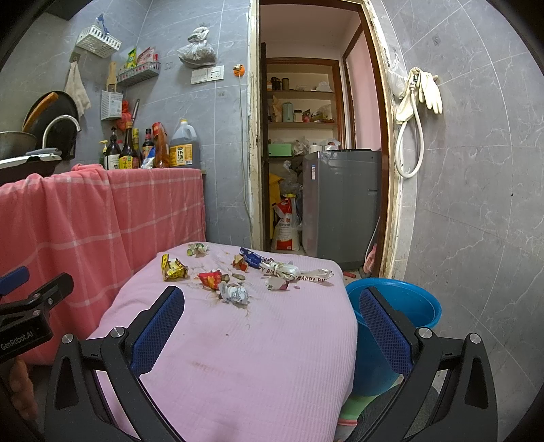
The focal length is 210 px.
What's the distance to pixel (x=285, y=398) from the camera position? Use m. approximately 0.17 m
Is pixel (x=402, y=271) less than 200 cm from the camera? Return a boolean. true
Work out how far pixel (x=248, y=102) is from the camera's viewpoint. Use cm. approximately 84 cm
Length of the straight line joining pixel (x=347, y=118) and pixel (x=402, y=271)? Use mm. approximately 1612 mm
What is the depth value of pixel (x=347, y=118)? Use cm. approximately 184 cm
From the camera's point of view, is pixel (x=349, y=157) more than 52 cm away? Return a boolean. true
